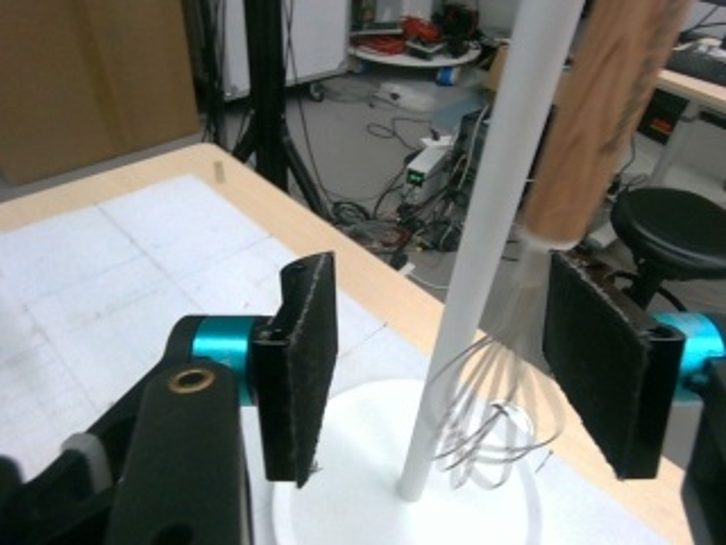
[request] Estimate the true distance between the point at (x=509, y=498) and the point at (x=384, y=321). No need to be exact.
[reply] 21 centimetres or so.
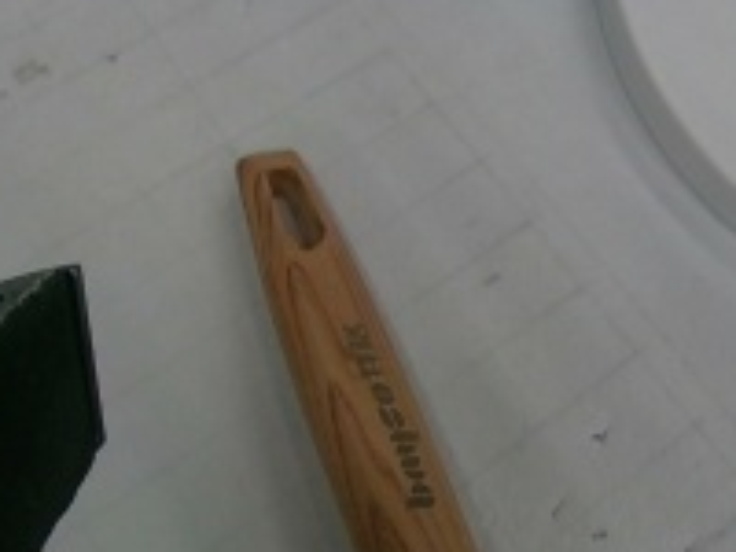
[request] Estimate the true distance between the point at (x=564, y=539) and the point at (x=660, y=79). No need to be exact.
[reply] 11 centimetres or so.
